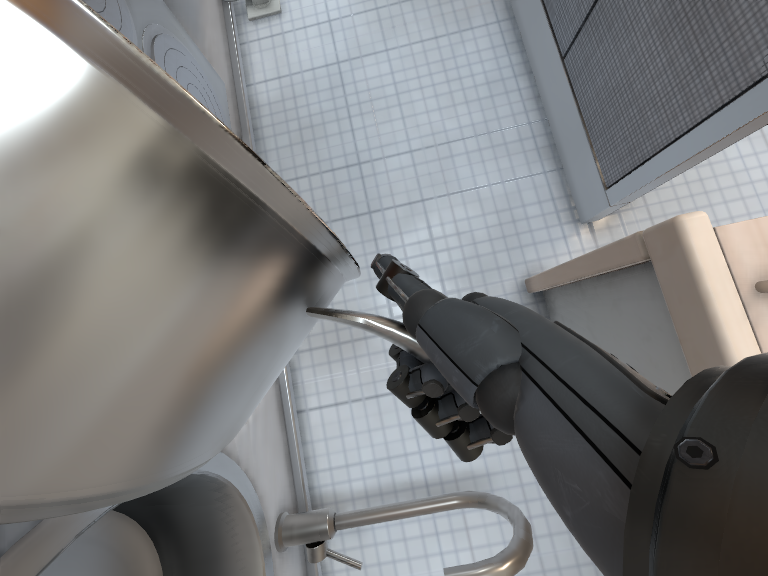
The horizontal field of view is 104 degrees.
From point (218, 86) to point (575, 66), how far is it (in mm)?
673

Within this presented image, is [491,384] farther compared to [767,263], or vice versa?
[767,263]

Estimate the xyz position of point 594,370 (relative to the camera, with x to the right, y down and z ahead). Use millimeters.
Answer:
(44, 17, 63)

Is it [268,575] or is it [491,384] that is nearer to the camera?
[491,384]

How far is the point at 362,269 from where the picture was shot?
25.05 inches

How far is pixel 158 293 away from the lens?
64mm

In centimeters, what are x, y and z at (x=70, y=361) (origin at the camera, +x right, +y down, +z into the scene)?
(-6.1, 1.4, 5.8)

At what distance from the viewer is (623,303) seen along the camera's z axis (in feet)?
1.271

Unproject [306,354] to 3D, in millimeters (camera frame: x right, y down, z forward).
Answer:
(-159, 137, 622)

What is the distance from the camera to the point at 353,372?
1.999 feet

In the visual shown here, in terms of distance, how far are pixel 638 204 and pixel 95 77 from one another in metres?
0.804

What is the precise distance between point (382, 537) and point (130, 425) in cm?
66.1

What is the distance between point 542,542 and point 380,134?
2.829ft

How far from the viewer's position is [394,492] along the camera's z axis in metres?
0.573

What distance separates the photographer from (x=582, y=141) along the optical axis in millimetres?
556

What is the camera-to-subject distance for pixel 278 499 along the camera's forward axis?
1.667ft

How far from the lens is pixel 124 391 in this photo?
0.218ft

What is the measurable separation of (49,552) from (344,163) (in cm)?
66.8

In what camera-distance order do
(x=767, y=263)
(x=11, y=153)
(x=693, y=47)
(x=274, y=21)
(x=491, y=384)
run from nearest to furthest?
(x=11, y=153) < (x=491, y=384) < (x=767, y=263) < (x=693, y=47) < (x=274, y=21)

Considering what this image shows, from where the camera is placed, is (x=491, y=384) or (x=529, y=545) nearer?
(x=491, y=384)

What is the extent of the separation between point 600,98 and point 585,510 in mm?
650

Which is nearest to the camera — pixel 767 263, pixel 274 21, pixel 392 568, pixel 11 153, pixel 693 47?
pixel 11 153

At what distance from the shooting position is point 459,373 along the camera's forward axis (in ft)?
0.267
